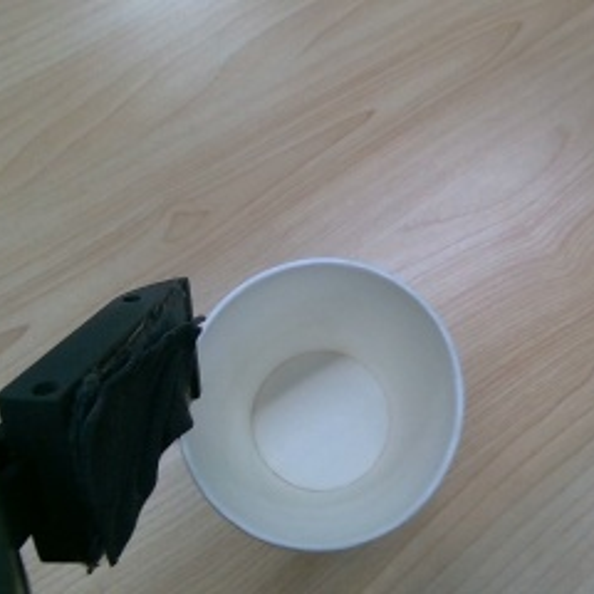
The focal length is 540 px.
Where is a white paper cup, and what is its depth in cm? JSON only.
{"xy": [320, 441], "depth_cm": 20.8}
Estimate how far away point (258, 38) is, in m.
0.263
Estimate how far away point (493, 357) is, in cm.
22.4
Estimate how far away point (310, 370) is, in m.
0.216
